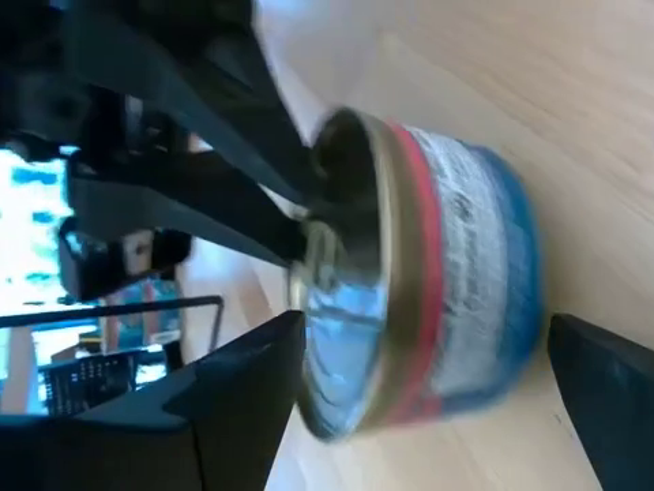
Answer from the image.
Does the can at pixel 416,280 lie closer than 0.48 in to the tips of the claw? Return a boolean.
False
